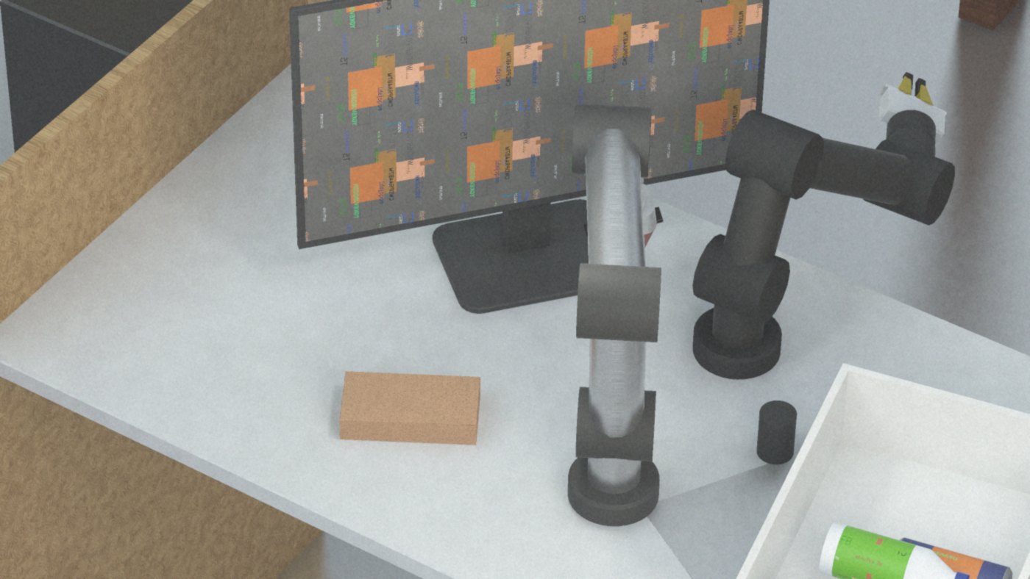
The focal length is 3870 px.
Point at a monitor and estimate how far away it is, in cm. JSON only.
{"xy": [502, 120], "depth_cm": 471.4}
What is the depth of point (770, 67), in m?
6.654
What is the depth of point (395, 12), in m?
4.554
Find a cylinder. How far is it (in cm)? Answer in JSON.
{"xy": [776, 432], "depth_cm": 457.3}
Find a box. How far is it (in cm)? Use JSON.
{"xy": [410, 408], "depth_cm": 462.8}
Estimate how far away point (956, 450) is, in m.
4.572
